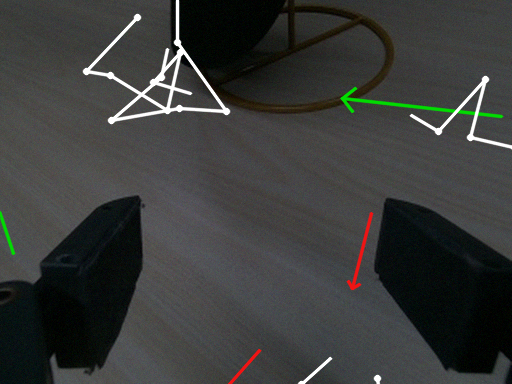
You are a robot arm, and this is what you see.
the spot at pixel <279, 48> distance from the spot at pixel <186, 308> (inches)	9.1
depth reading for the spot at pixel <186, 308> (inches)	6.5
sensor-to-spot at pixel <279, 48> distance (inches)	11.9
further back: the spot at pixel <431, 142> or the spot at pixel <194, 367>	spot at pixel <431, 142>
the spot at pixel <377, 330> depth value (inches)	6.1
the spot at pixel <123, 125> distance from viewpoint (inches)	10.1
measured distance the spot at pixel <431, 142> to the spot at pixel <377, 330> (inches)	4.9
